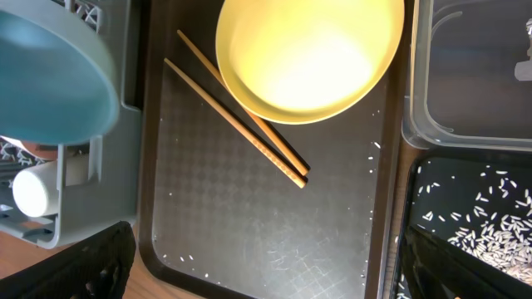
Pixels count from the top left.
What is the separation between the fingertips and the brown tray at <266, 217>?
Approximately 8.1 inches.
